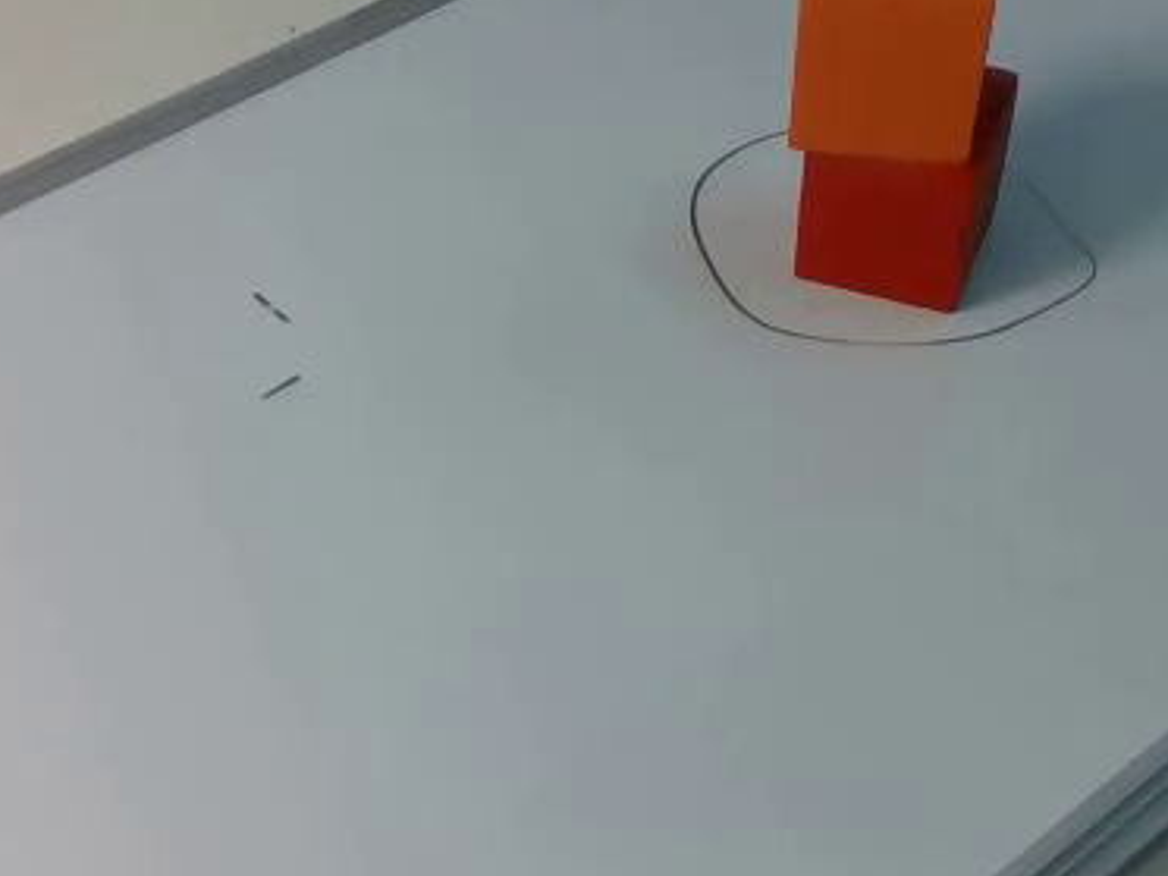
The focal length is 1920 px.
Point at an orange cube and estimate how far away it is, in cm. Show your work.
Location: (896, 20)
Edge pixels: (798, 17), (989, 32)
Size in the image = √((989 - 798)² + (32 - 17)²) = 192 px
Physical size ≈ 4.9 cm
Depth = focal length × physical size / size in the image = 1920 × 4.9 / 192 = 49.0 cm
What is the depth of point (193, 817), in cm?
45.5
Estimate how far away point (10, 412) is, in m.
0.545
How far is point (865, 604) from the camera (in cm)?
49.3
